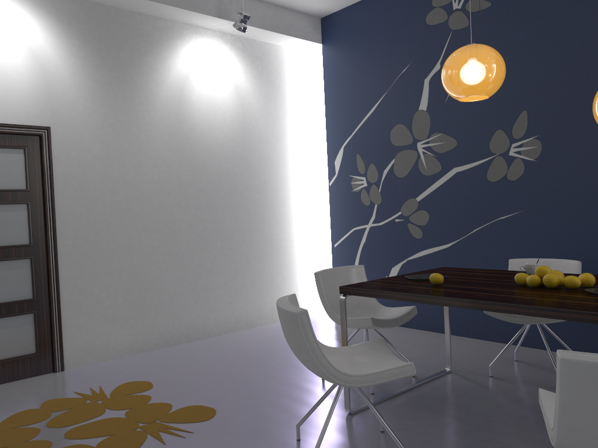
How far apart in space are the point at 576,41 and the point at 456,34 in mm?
1079

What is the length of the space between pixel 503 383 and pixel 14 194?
3.97 metres

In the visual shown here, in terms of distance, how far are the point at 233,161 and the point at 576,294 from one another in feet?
12.6

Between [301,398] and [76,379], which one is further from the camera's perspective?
[76,379]

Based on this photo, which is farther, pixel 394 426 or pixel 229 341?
pixel 229 341

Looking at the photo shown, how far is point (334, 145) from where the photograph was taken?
5.98 m

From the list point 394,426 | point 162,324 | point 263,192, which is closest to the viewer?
point 394,426

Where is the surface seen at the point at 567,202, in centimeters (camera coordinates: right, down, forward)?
(213, -17, 411)

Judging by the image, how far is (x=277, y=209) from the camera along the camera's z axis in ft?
19.6

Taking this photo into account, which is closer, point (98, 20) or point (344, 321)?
point (344, 321)

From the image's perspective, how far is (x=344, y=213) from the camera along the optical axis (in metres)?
5.93

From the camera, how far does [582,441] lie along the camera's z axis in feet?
4.97

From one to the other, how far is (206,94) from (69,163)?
1.59 meters

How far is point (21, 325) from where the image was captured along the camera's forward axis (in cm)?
420

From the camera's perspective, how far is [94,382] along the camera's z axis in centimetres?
402

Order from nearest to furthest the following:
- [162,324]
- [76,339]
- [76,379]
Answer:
[76,379]
[76,339]
[162,324]

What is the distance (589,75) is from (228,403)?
3.59 m

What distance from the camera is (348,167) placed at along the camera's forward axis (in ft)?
19.2

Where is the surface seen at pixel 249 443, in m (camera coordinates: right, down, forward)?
(-0.27, 1.19, 2.81)

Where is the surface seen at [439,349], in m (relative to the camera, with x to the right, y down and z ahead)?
(1.22, 1.09, 4.49)

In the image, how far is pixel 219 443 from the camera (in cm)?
283

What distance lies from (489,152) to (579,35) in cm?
112

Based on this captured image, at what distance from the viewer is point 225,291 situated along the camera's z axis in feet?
17.9
